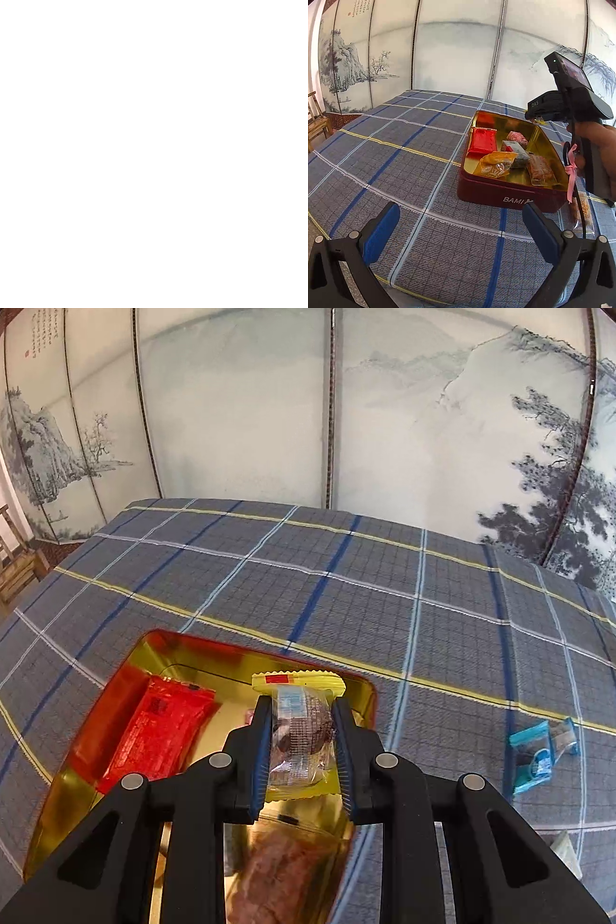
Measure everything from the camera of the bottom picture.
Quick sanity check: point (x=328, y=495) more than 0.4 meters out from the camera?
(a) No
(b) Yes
b
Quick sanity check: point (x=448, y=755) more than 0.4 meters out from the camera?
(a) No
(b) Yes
a
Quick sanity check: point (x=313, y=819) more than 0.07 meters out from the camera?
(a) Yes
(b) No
a
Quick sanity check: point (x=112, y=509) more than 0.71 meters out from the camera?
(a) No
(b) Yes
b
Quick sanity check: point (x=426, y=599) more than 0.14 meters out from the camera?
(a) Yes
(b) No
a
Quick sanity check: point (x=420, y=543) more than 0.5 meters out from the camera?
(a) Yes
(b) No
b
